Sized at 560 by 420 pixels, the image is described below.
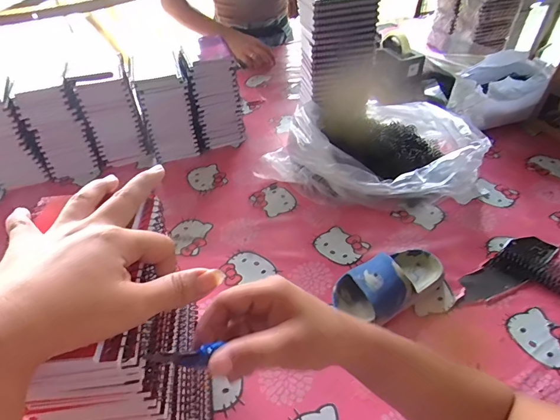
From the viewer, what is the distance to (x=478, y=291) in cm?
53.5

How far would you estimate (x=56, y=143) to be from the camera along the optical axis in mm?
717

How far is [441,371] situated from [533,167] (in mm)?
601

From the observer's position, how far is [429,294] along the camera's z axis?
0.523 m

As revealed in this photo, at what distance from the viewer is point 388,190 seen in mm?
615

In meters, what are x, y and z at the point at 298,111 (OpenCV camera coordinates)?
(0.036, -0.196, 0.736)

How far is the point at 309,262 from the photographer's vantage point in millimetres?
584

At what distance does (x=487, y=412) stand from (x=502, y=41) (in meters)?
1.139

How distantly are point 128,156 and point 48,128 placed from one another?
0.494ft

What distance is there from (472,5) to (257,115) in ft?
2.443

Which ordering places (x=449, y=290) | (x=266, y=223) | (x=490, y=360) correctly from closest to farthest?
(x=490, y=360) < (x=449, y=290) < (x=266, y=223)

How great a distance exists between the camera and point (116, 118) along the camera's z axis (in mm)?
726

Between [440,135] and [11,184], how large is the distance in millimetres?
856

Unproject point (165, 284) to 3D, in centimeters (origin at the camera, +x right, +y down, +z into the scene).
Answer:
(-6.7, 4.4, 21.8)

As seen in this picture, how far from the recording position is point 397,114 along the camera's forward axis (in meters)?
0.797

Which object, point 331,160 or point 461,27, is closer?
point 331,160

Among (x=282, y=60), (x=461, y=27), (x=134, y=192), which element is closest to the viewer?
(x=134, y=192)

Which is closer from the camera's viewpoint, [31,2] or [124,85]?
[124,85]

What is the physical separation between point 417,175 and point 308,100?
0.956 ft

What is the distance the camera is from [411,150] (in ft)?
2.209

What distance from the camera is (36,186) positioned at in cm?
73.2

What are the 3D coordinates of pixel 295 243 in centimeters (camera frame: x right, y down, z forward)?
(2.5, 5.6, 61.3)
